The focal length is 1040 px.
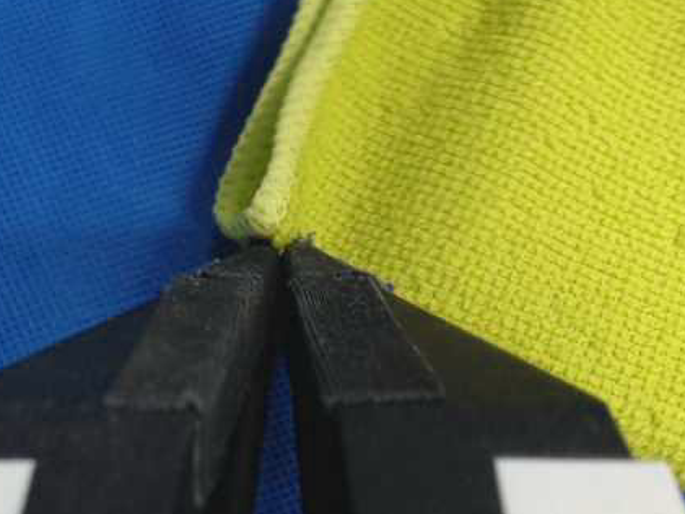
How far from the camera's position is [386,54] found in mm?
170

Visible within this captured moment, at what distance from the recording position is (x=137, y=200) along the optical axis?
0.150m

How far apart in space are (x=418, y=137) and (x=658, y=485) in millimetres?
101

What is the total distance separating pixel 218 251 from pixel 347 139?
2.7 cm

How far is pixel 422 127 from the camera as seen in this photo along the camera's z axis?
167 millimetres

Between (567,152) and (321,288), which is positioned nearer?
(321,288)

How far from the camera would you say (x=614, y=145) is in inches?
6.57

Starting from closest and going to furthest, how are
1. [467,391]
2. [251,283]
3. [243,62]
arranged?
[467,391] → [251,283] → [243,62]

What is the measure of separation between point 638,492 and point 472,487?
11mm

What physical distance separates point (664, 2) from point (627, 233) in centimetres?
4.1

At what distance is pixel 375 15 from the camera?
0.562ft

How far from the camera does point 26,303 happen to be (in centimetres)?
14.4

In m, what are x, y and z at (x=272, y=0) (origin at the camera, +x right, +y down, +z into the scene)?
(-0.011, -0.041, 0.164)

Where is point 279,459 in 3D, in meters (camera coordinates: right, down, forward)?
(-0.010, 0.031, 0.158)

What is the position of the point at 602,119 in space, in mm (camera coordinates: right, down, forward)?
(41, -22, 167)

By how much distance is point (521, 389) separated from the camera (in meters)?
0.084

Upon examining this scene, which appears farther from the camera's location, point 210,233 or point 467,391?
point 210,233

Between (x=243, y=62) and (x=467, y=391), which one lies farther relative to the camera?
(x=243, y=62)

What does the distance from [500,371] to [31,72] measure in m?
0.098

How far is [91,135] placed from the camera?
153 mm

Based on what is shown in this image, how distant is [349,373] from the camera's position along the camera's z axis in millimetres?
89

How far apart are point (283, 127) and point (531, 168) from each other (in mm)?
39

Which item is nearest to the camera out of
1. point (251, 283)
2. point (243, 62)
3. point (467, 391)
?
point (467, 391)
